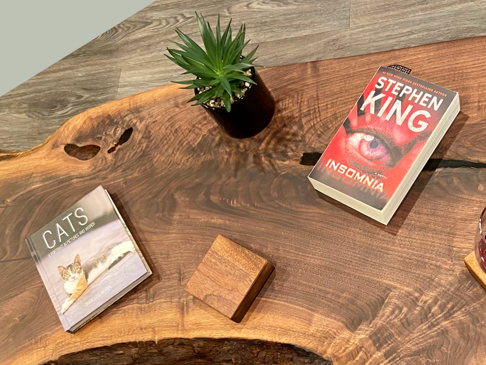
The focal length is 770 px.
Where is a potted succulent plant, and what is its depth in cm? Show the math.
Location: (224, 79)
Opposite edges: (196, 13), (259, 132)
Span in the image = sqrt((259 - 196)^2 + (132 - 13)^2) = 135 px
True span ≈ 17.4 cm
Depth = focal length * true span / span in the image = 770 * 17.4 / 135 = 99.2 cm
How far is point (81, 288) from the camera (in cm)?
101.9
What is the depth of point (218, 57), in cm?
100.0
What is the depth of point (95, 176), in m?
1.117
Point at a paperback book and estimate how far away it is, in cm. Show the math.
Location: (385, 143)
Opposite edges: (340, 201), (431, 83)
Span in the image = sqrt((431 - 340)^2 + (201 - 83)^2) = 149 px
True span ≈ 19.0 cm
Depth = focal length * true span / span in the image = 770 * 19.0 / 149 = 98.2 cm
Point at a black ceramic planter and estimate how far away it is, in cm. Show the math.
Location: (246, 110)
Opposite edges: (222, 129), (270, 92)
Span in the image = sqrt((270 - 222)^2 + (129 - 92)^2) = 61 px
True span ≈ 8.0 cm
Depth = focal length * true span / span in the image = 770 * 8.0 / 61 = 101.0 cm
